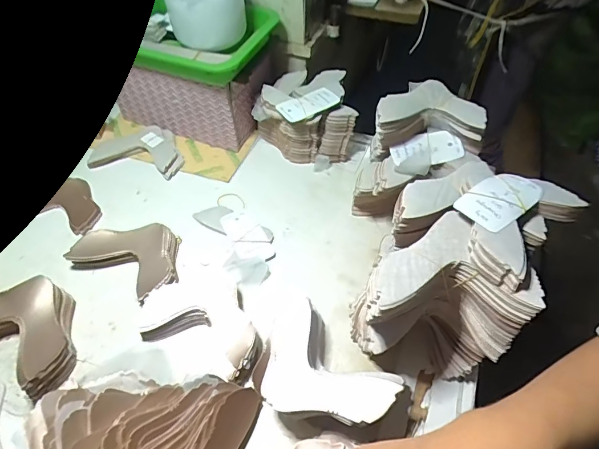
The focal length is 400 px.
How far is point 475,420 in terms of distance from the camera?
0.24 m

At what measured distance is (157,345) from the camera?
20.18 inches

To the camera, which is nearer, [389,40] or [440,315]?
[440,315]

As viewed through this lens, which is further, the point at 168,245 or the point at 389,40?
the point at 389,40

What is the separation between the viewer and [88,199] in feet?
2.20

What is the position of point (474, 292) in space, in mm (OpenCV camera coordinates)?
(173, 67, 397)

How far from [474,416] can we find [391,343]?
0.21 metres

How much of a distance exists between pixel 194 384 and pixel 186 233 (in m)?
0.26

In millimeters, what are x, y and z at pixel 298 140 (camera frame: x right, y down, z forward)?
(-2, -143, 683)

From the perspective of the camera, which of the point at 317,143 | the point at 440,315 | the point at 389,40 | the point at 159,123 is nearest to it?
the point at 440,315

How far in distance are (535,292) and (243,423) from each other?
0.33 metres

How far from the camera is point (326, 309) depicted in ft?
1.81

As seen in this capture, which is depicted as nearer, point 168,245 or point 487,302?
point 487,302

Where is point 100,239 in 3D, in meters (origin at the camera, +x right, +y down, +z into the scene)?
(-0.286, 0.022, 0.577)

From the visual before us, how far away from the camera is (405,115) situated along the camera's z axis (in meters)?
0.54

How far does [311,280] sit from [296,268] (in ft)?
0.09

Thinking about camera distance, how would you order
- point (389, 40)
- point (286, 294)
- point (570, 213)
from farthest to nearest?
1. point (389, 40)
2. point (286, 294)
3. point (570, 213)

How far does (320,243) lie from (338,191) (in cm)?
11.0

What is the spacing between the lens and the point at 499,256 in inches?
14.17

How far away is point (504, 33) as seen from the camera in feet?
2.59

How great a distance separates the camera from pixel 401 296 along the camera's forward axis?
373 mm

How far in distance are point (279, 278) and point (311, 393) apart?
0.19 m

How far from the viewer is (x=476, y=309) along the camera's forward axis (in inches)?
16.32
